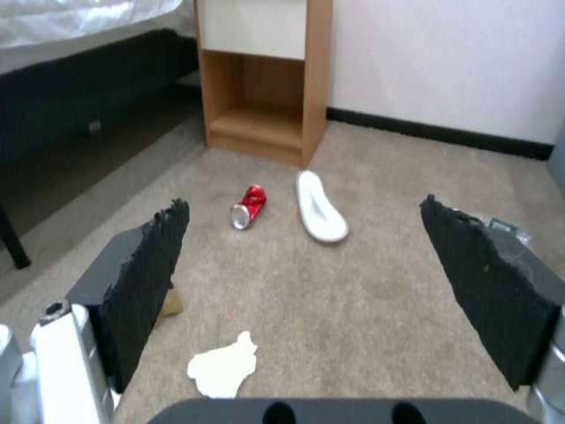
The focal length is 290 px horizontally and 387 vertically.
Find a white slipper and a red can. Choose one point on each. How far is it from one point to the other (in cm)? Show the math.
White slipper: pixel (324, 222), depth ≈ 74.6 cm
Red can: pixel (246, 211), depth ≈ 75.0 cm
Gap in the image plane ≈ 20.5 cm
Depth gap = 75.0 - 74.6 = 0.4 cm
Total distance = √(gap in the image plane² + depth gap²) = √(20.5² + 0.4²) = 20.5 cm
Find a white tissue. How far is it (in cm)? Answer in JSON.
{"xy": [218, 370], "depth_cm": 48.5}
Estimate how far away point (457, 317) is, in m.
0.58
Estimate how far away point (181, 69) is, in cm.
103.6
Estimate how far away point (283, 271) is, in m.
0.66
